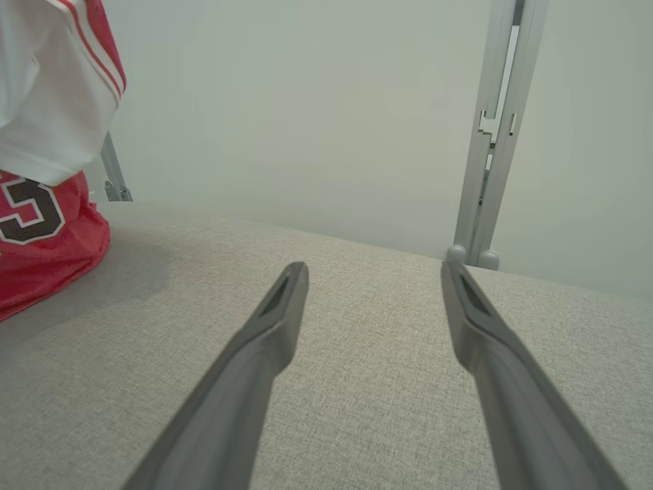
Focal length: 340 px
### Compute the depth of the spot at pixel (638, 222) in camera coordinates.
Approximately 48.3 centimeters.

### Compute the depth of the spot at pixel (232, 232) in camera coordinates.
Approximately 44.7 centimeters.

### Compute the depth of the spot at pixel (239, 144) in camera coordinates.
Approximately 76.7 centimeters.

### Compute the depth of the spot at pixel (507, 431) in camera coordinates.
Approximately 6.0 centimeters.

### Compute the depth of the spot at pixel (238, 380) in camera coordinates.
Approximately 7.0 centimeters.

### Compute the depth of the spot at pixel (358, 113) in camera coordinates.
Approximately 62.1 centimeters.

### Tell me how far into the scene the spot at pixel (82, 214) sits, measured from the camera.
Approximately 36.6 centimeters.

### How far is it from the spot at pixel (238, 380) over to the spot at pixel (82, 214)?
Approximately 38.1 centimeters.

